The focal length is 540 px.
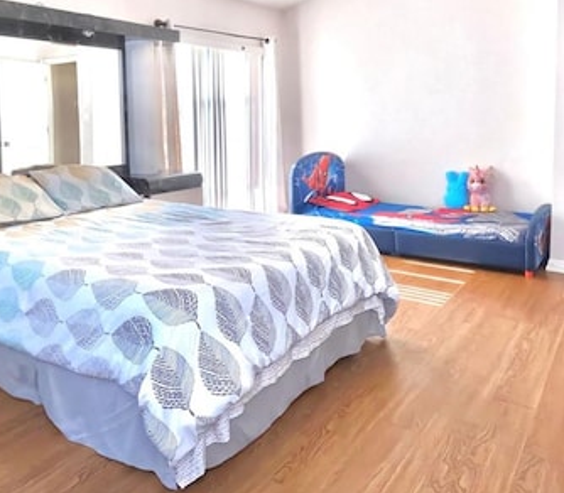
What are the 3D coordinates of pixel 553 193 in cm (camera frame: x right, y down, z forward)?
(195, -42, 423)

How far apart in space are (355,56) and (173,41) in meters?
2.14

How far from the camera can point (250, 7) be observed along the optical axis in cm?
524

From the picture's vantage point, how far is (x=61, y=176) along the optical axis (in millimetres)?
3277

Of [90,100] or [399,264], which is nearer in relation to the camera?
[90,100]

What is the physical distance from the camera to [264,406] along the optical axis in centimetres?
214

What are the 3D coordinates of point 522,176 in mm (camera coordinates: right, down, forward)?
(2053, -644, 4950)

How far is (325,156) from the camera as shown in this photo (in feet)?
17.4

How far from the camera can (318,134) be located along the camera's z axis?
5.88 m

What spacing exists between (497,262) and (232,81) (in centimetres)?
280

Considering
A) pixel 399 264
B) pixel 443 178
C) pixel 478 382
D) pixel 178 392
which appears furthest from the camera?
pixel 443 178

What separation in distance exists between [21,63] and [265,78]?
2702 millimetres

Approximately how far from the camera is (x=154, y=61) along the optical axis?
156 inches

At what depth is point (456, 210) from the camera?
4.97 meters

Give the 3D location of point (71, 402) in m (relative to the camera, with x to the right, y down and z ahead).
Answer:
(-0.81, 0.58, 2.10)

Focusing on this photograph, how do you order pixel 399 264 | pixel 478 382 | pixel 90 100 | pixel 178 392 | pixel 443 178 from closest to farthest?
pixel 178 392 < pixel 478 382 < pixel 90 100 < pixel 399 264 < pixel 443 178

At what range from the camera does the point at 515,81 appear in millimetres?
4766

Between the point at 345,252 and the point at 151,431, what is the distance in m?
1.26

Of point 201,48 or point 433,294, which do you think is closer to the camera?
point 433,294

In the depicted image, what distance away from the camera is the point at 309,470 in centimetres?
202

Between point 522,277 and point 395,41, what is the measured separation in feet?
8.14

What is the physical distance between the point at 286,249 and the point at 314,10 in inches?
159
